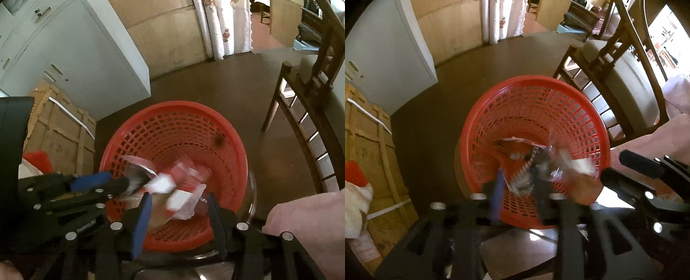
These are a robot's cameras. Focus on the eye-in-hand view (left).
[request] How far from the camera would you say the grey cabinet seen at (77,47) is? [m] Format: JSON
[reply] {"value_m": 0.620}
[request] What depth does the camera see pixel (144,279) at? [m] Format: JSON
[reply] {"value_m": 0.558}
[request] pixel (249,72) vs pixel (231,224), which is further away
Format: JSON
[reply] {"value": "pixel (249,72)"}
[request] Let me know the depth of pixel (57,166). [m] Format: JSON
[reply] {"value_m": 0.651}
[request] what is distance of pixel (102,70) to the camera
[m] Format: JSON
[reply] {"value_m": 0.806}
